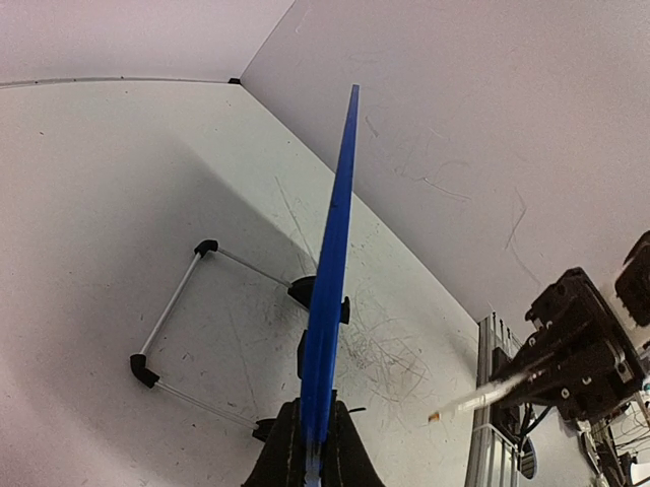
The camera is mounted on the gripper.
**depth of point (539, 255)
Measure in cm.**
~56.5 centimetres

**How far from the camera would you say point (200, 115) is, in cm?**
~49.8 centimetres

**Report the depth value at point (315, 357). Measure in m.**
~0.072 metres

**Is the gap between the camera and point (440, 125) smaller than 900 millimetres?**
Yes

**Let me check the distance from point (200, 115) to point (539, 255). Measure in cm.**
~65.1 centimetres

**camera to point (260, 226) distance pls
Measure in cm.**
~40.7 centimetres

